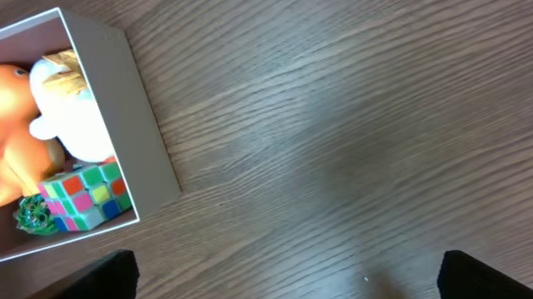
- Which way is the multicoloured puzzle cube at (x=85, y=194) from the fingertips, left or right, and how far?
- Left: 7.7 in
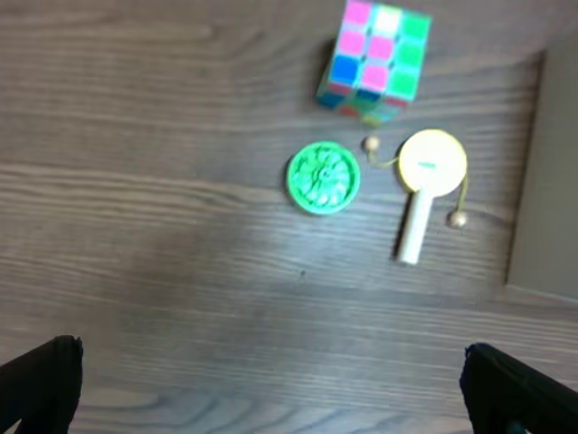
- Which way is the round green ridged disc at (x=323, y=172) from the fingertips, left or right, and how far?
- Right: 1.3 in
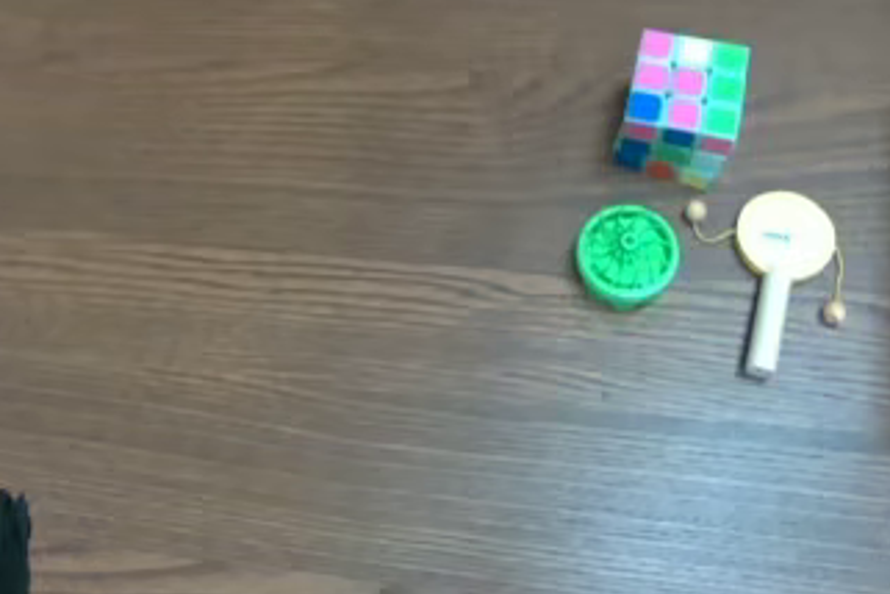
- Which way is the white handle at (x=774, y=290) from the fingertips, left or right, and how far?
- Right: 6.0 in
